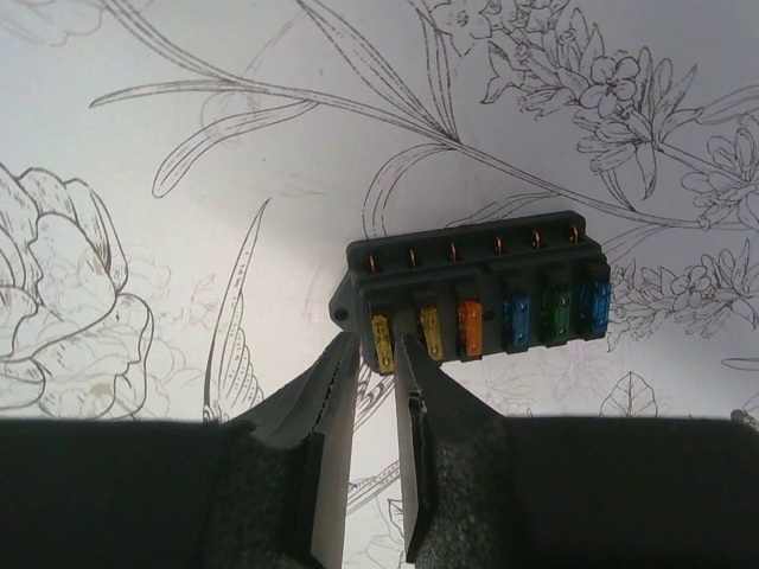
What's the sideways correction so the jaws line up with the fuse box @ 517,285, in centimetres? right: 5
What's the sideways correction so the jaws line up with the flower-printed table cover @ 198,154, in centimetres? left: 6
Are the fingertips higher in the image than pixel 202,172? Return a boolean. False
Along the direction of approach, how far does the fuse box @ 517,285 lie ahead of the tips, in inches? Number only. 1
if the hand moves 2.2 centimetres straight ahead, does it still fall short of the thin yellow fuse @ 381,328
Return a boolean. False
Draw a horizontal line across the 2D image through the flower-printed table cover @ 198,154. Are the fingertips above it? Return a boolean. False
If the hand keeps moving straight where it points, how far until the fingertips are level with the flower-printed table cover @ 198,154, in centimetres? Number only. 6
